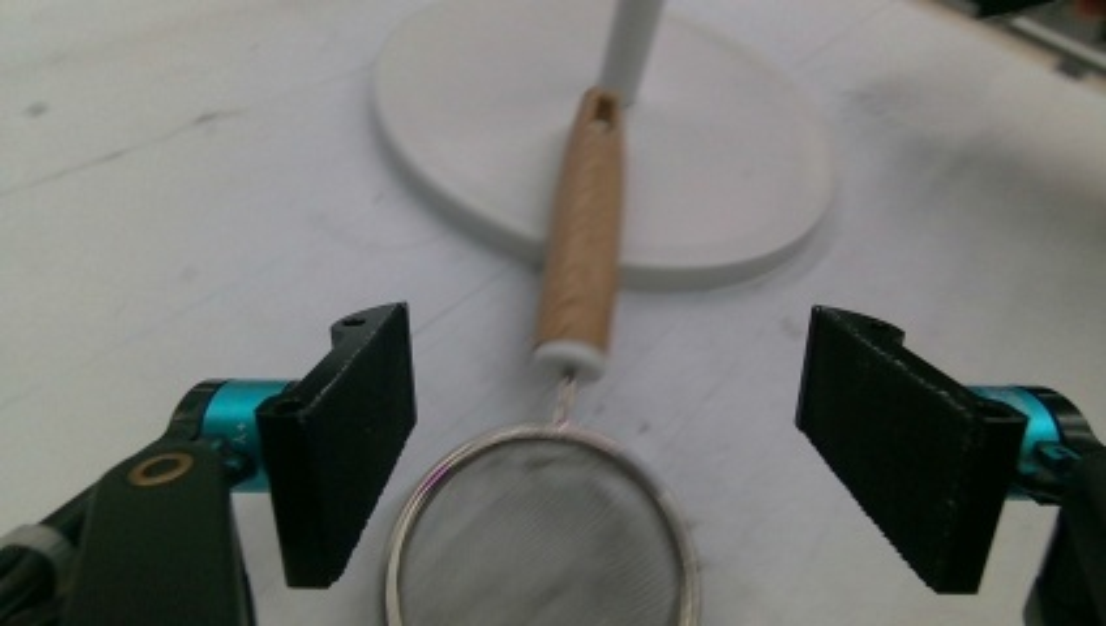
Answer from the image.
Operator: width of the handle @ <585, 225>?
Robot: 2.1 cm
